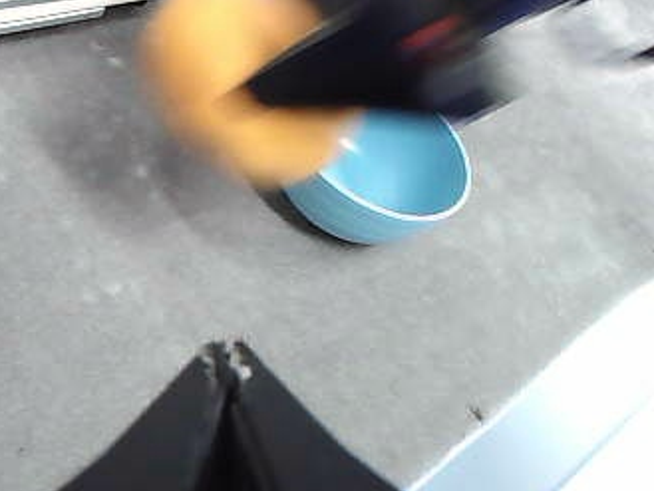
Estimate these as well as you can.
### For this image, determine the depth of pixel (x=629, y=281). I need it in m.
Roughly 0.64 metres from the viewpoint.

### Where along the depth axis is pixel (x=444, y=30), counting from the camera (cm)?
It's about 32 centimetres away.

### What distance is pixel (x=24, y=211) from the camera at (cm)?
44 centimetres from the camera.

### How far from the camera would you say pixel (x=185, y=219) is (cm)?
I'd say 49 centimetres.

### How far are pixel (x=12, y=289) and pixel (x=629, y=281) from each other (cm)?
It comes to 42 centimetres.

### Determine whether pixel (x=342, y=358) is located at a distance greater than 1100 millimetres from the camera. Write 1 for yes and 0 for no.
0

